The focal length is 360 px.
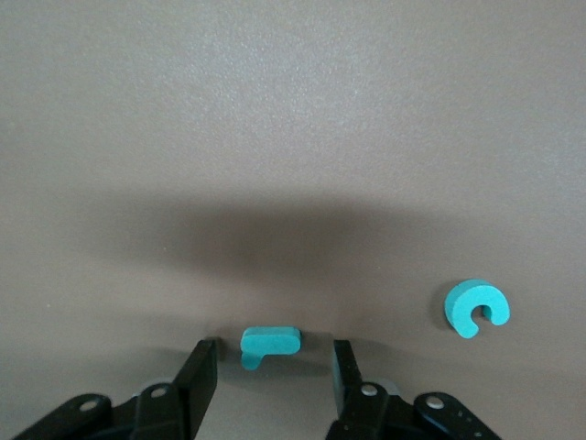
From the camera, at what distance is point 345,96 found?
0.14 m

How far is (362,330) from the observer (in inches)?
6.23

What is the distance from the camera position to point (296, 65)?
0.14 meters

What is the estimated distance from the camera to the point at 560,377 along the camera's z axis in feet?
0.54

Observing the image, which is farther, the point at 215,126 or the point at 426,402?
the point at 215,126

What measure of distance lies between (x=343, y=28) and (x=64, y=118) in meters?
0.11

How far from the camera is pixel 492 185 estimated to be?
147 mm

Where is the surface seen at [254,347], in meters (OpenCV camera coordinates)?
(-0.018, 0.053, 0.151)

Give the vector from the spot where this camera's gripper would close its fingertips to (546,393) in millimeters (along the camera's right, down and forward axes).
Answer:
(128, 18, 2)

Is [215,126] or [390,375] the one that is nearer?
[215,126]

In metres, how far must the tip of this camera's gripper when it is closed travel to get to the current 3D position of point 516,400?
0.12

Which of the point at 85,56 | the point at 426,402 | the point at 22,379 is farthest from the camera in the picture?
the point at 22,379

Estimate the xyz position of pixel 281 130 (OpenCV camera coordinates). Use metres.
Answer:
(-0.006, -0.037, 0.141)

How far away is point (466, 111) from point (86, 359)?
0.637 feet

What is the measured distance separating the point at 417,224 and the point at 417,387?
0.254 feet

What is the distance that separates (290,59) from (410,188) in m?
0.07

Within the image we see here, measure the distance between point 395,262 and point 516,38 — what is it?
10.0cm

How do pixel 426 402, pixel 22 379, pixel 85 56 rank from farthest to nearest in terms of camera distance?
pixel 22 379, pixel 85 56, pixel 426 402

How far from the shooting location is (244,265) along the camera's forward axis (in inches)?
5.95

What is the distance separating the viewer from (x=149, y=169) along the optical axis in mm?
143

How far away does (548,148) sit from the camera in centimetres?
14.5

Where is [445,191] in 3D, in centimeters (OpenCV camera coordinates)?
(6.2, -1.4, 14.7)

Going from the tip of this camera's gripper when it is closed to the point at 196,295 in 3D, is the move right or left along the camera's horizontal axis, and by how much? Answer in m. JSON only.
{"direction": "left", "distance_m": 0.033}

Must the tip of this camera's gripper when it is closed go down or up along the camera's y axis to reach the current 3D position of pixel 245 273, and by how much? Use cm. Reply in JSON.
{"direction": "up", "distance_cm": 4.1}

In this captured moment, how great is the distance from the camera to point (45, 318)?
0.503 feet

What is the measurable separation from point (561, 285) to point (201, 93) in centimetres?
17.4

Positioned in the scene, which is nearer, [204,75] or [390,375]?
[204,75]
